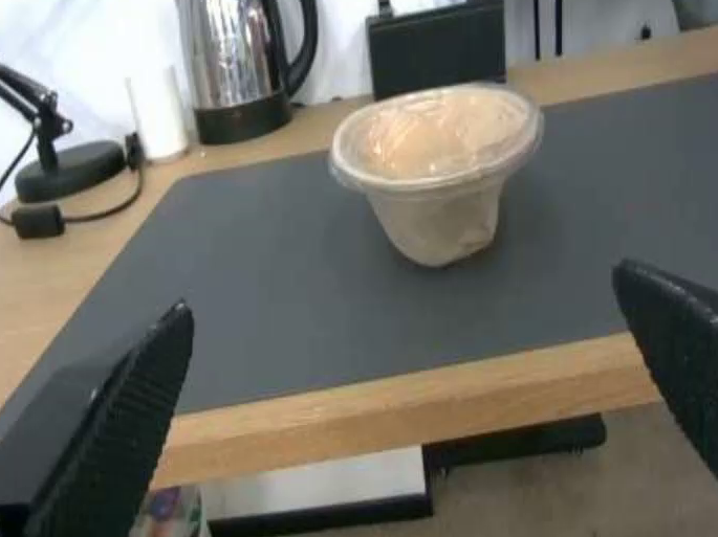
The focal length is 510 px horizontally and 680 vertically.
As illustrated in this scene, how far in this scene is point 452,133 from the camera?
448 mm

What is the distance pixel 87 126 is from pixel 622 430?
1430 mm

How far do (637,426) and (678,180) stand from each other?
120.4 centimetres

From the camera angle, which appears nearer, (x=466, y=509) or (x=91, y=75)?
(x=91, y=75)

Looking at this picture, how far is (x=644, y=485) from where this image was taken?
4.224 ft

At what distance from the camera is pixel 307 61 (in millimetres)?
832

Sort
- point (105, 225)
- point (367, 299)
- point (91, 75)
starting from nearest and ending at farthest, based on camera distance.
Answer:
point (367, 299)
point (105, 225)
point (91, 75)

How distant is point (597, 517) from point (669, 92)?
35.23 inches

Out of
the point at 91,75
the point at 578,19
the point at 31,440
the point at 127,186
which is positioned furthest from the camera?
the point at 578,19

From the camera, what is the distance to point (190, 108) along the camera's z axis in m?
0.853

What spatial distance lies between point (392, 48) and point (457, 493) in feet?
3.020

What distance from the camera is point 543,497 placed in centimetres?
129.6

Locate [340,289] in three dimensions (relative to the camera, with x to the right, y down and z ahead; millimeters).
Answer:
(-13, 12, 369)

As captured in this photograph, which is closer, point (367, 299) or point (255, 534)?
point (367, 299)

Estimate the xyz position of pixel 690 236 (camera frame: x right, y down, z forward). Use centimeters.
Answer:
(22.6, -1.6, 34.8)

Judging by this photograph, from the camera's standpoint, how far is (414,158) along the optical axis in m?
0.444

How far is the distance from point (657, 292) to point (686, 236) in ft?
0.961

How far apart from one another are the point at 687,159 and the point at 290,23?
628mm

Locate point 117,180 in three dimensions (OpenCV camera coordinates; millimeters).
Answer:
(-343, -93, 725)

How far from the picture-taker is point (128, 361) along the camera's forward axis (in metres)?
0.093

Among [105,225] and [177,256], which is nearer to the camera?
[177,256]

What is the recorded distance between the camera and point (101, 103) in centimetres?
92.5

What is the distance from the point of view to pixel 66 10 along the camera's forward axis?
2.860 ft
